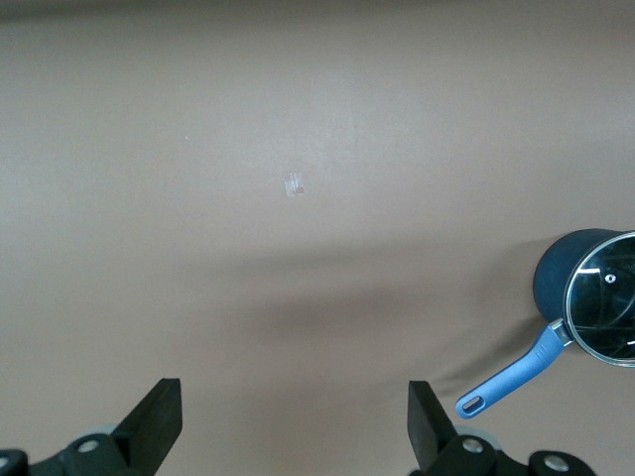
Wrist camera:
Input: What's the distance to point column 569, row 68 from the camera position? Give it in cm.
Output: About 50.9 cm.
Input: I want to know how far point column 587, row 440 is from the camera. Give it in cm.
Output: About 58.0 cm.
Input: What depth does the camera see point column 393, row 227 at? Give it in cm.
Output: About 53.9 cm.
